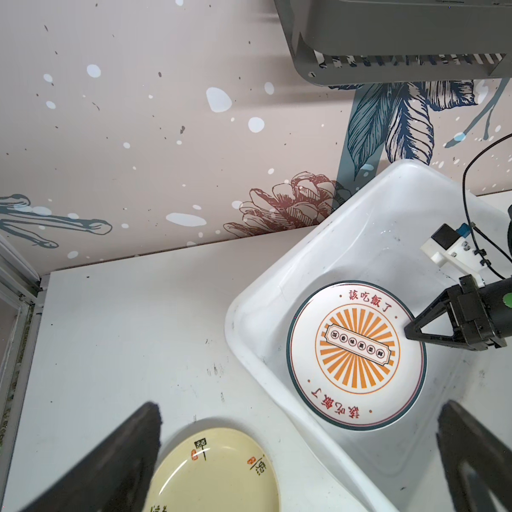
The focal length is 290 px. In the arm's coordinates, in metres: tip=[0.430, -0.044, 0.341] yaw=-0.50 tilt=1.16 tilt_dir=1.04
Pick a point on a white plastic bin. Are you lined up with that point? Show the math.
White plastic bin: at (364, 239)
Going straight down, the gripper lands at: (272, 482)
Error right in the picture ≈ 0.146 m
Error up in the picture ≈ 0.321 m
Picture right, in the arm's axes = (cos(yaw), sin(yaw)) = (cos(-0.50), sin(-0.50)) = (0.878, -0.479)
Picture up, in the arm's axes = (-sin(yaw), cos(yaw)) = (0.479, 0.878)
Move = error right × picture right + error up × picture up = 0.146 × (0.878, -0.479) + 0.321 × (0.479, 0.878) = (0.282, 0.212) m
Target = tip + move = (0.430, -0.044) + (0.282, 0.212) = (0.712, 0.168) m
Distance to move = √(0.282² + 0.212²) = 0.353 m
Lined up (within 0.02 m)? 0.353 ≥ 0.02, so no
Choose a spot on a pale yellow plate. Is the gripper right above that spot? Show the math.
Pale yellow plate: at (216, 473)
Going straight down, the gripper lands at: (272, 482)
Error right in the picture ≈ -0.066 m
Error up in the picture ≈ 0.008 m
Picture right, in the arm's axes = (cos(yaw), sin(yaw)) = (cos(-0.50), sin(-0.50)) = (0.878, -0.479)
Picture up, in the arm's axes = (-sin(yaw), cos(yaw)) = (0.479, 0.878)
Move = error right × picture right + error up × picture up = -0.066 × (0.878, -0.479) + 0.008 × (0.479, 0.878) = (-0.054, 0.039) m
Target = tip + move = (0.430, -0.044) + (-0.054, 0.039) = (0.376, -0.005) m
Distance to move = √((-0.054)² + 0.039²) = 0.067 m
Lined up (within 0.02 m)? 0.067 ≥ 0.02, so no
